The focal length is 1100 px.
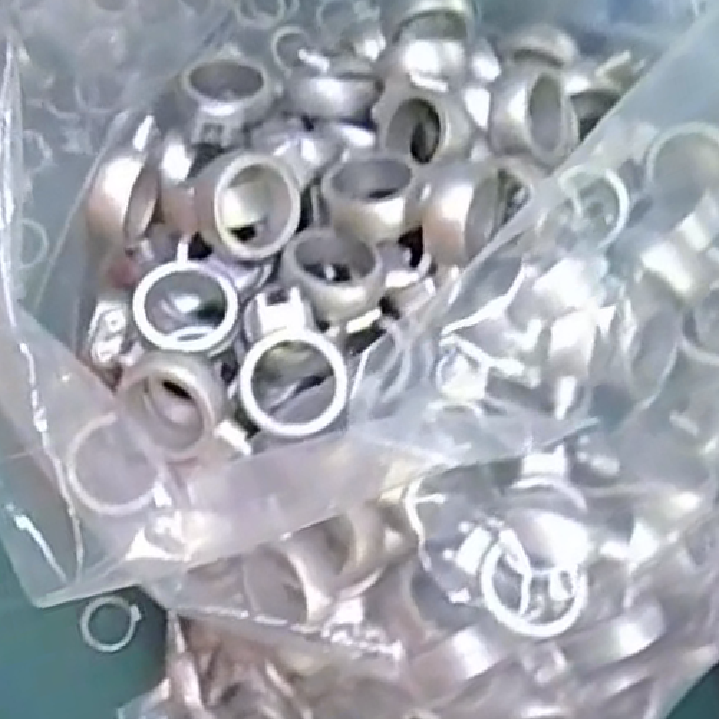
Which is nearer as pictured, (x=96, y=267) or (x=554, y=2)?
(x=96, y=267)

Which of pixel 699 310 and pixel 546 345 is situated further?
pixel 699 310

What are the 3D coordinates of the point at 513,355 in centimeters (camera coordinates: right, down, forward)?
(3.8, -0.1, 27.4)

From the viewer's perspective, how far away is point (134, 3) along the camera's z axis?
0.485 metres

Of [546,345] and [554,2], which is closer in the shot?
[546,345]

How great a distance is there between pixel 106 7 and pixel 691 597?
1.152 feet

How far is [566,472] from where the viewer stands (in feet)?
0.903

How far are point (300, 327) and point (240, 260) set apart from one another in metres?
0.028

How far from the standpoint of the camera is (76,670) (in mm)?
416

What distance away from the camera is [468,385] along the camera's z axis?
10.65 inches

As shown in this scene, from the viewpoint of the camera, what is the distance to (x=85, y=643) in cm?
41.9

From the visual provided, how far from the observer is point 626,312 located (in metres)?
0.277

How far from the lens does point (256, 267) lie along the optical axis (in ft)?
0.901

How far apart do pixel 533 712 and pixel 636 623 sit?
4.0cm

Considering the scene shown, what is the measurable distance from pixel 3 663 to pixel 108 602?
0.146ft

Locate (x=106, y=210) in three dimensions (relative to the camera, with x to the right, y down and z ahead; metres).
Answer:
(-0.063, -0.037, 0.273)

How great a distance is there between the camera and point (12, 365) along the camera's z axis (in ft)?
0.749

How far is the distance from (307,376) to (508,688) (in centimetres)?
9.9

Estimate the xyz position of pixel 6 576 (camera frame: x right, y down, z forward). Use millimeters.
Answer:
(-138, 84, 425)

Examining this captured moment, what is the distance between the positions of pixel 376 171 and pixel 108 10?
0.255 metres

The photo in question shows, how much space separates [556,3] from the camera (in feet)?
1.068
